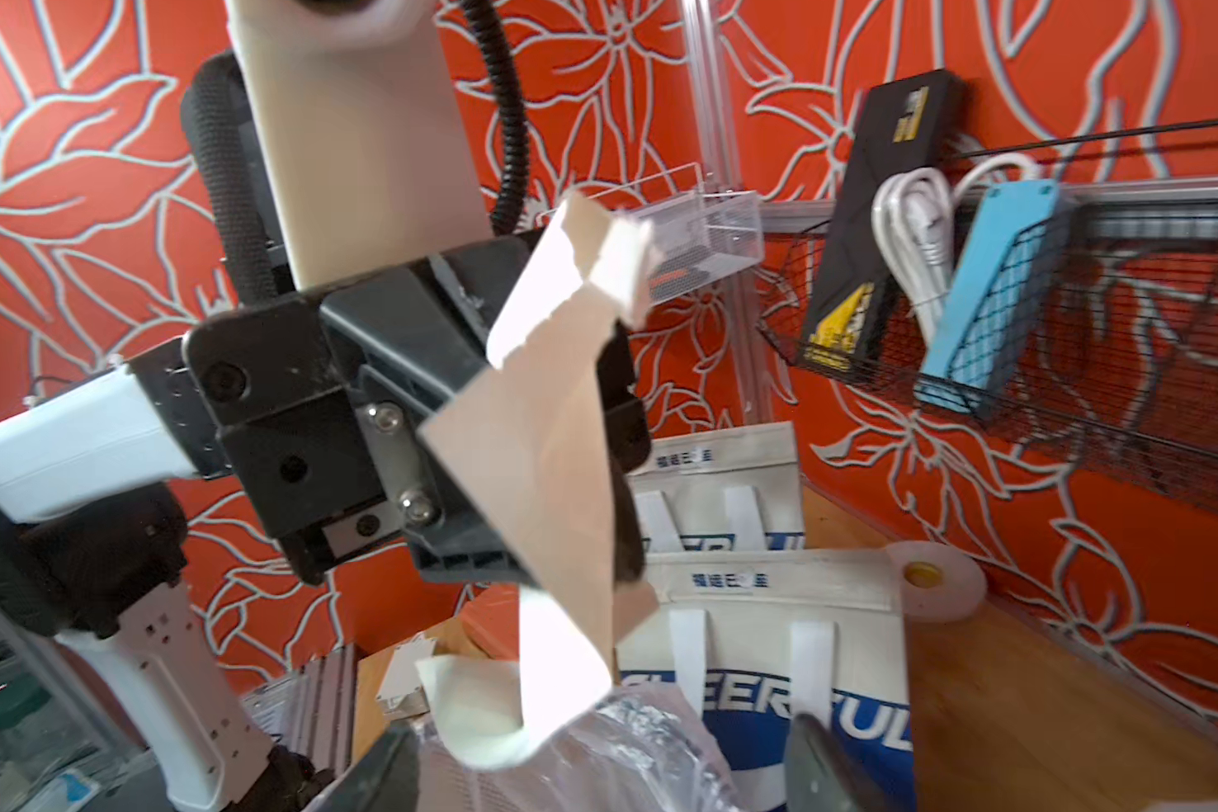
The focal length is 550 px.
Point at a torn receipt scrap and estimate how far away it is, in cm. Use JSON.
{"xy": [597, 290], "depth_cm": 6.9}
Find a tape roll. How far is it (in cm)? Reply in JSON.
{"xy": [937, 572], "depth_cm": 64.4}
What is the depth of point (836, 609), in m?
0.346
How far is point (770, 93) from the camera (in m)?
0.695
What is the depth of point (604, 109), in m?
0.753
